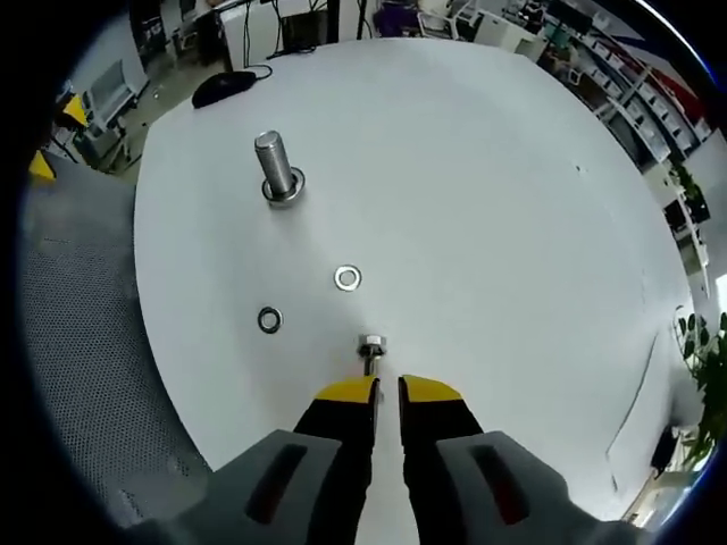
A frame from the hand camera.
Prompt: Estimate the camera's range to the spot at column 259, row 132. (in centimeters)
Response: 21.3

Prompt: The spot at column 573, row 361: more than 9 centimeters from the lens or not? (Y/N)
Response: Y

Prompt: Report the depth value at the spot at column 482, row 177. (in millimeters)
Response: 217

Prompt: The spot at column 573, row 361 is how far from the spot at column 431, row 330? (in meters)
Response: 0.161

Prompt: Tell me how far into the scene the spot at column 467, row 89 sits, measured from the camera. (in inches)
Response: 11.3

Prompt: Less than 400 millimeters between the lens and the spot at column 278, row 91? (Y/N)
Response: Y

